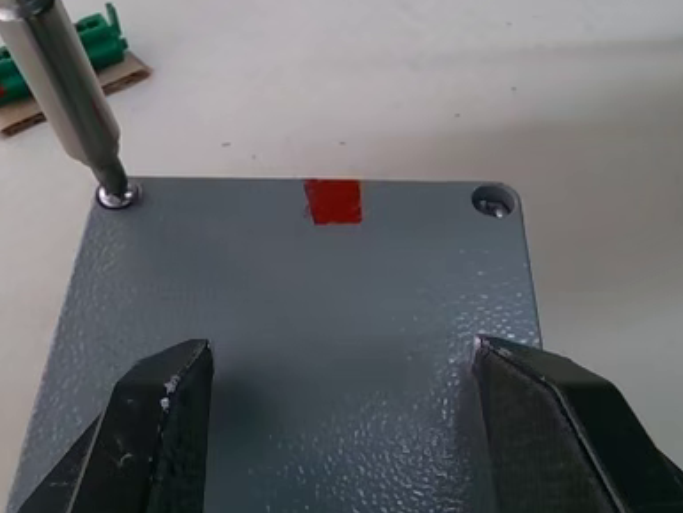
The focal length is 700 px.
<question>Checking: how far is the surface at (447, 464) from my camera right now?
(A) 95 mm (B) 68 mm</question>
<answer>(A)</answer>
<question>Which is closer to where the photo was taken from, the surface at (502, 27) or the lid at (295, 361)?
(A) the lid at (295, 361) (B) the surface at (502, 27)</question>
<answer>(A)</answer>
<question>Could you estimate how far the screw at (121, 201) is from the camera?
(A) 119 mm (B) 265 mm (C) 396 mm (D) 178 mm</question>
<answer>(A)</answer>
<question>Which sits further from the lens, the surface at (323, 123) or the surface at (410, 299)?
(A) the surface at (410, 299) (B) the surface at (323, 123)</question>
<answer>(B)</answer>
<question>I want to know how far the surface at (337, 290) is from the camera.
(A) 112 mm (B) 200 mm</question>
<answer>(A)</answer>
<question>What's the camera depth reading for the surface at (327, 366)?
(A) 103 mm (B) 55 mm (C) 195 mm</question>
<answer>(A)</answer>
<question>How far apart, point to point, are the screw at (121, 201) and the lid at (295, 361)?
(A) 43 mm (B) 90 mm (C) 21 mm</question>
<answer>(A)</answer>
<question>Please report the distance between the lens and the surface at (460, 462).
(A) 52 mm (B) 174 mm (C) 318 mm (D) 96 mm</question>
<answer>(D)</answer>
